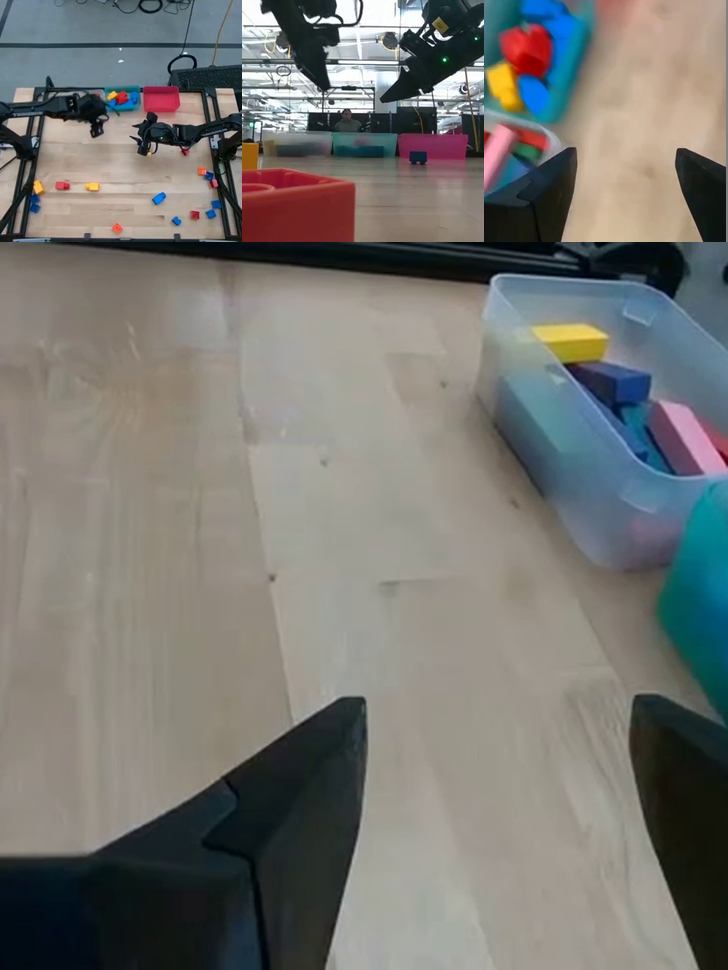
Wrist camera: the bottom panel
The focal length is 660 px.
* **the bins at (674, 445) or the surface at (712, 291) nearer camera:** bins at (674, 445)
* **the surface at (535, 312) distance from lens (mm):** 382
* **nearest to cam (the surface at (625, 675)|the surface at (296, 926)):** surface at (296, 926)
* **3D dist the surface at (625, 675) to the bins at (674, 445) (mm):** 135
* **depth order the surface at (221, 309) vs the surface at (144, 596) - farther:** surface at (221, 309)
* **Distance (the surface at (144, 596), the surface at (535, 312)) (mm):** 278
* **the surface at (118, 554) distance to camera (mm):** 284
